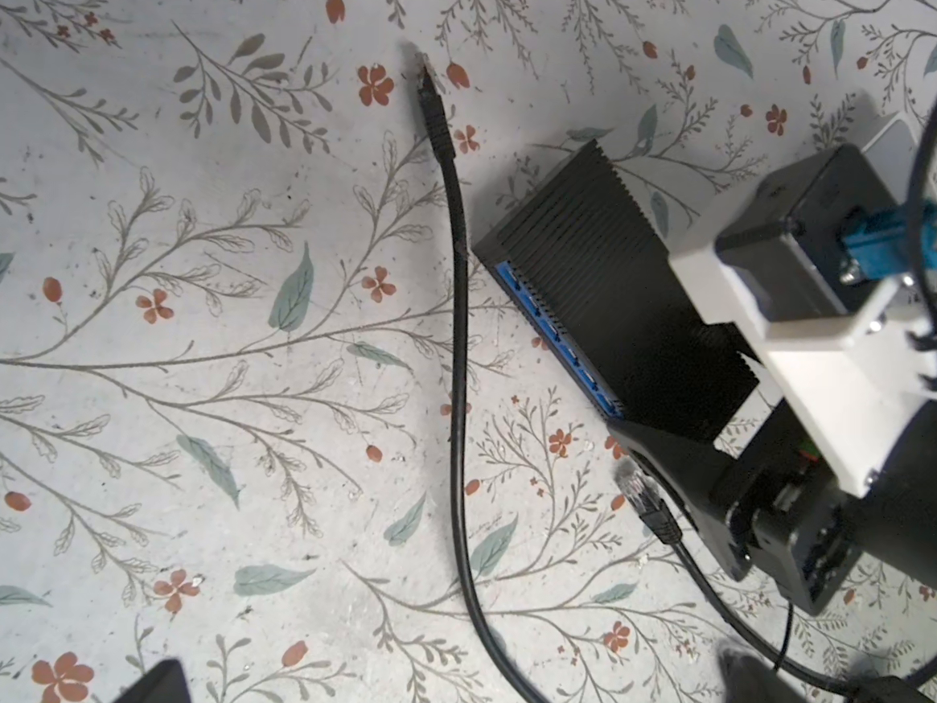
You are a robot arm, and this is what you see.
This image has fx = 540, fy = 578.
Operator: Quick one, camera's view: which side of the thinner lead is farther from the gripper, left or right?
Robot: right
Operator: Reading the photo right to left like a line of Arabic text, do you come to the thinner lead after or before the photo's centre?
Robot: before
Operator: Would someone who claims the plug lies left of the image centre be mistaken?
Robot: yes
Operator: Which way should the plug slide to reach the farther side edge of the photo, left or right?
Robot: left
